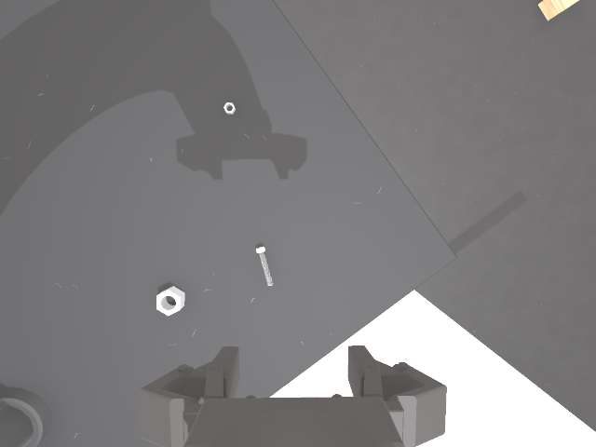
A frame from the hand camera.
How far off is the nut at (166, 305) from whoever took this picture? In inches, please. 15.9 in
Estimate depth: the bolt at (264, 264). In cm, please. 40.1 cm
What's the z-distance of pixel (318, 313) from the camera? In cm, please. 42.1 cm
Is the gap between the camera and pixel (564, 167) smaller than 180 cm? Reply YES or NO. YES
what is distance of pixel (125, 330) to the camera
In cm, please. 41.5 cm
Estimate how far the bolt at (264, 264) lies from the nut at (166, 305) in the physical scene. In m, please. 0.150 m
